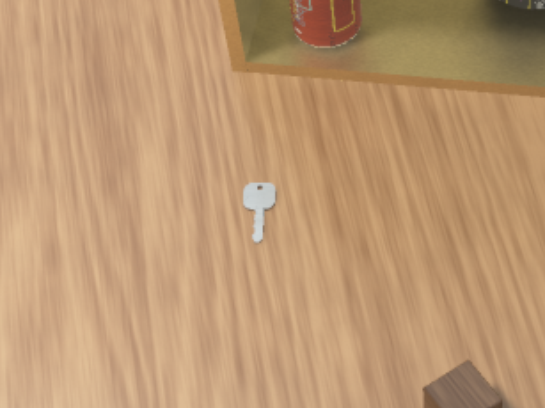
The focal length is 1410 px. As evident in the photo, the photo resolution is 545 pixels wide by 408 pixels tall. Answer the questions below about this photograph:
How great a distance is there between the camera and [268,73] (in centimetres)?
107.4

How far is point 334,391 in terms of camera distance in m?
0.916

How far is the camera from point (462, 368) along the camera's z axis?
34.54 inches

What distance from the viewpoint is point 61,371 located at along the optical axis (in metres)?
0.946

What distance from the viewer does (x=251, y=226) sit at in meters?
0.996

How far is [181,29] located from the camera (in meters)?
1.109

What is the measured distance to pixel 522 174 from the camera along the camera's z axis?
99.7cm

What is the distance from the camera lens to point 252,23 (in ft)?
3.537
